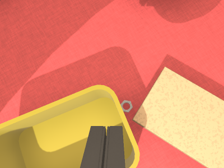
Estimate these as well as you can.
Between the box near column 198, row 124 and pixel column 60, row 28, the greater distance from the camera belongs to pixel column 60, row 28.
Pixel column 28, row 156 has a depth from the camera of 29.3 centimetres.
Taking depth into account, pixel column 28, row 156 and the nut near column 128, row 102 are 16.0 centimetres apart.
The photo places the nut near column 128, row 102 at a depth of 29.5 centimetres.
